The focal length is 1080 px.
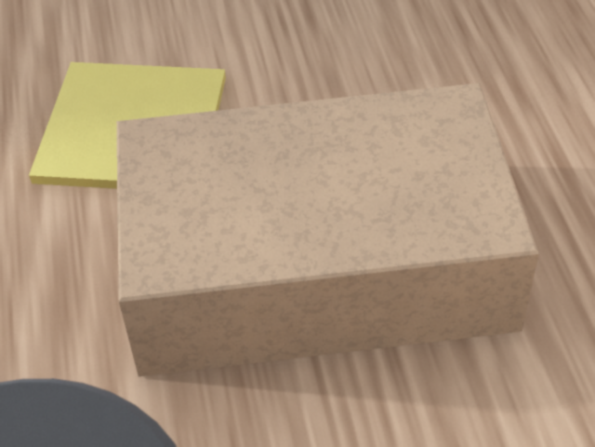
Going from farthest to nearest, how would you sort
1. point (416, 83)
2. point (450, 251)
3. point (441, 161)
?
1. point (416, 83)
2. point (441, 161)
3. point (450, 251)

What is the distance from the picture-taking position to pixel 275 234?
0.986ft

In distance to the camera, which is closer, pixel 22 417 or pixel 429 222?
pixel 22 417

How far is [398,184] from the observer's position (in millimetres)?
311

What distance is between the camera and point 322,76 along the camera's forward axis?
400 mm

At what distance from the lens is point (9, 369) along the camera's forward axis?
320 millimetres

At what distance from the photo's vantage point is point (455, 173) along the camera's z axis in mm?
314

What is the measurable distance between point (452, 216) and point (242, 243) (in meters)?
0.059

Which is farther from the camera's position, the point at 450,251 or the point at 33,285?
the point at 33,285

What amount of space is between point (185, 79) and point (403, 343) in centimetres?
13.7

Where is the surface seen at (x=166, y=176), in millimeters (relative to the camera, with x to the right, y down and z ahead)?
(-38, -14, 317)

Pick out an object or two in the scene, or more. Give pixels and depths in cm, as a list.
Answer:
- box [318, 229]: 30.1 cm

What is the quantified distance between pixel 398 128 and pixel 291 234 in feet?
0.171

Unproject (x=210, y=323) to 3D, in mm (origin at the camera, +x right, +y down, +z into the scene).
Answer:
(-24, 28, 300)

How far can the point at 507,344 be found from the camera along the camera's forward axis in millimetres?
320

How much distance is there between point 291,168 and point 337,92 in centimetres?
8.5

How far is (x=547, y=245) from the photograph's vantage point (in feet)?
1.128

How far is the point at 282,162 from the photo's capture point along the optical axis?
0.319m
